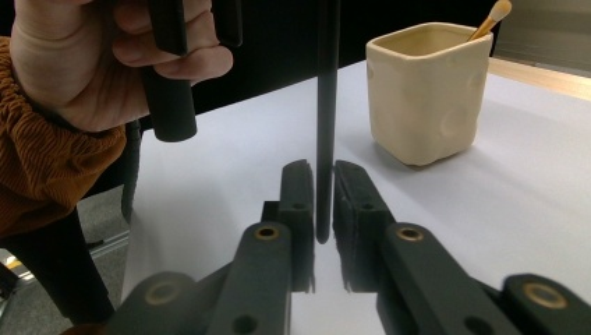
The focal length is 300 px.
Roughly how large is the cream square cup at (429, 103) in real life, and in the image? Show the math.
Real size ~ 13.6 cm
Endpoints: (429, 23), (429, 162)
Size in pixels = 162 - 23 = 139 px
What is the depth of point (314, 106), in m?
0.451
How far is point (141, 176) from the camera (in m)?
0.387
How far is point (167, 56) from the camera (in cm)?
13.8
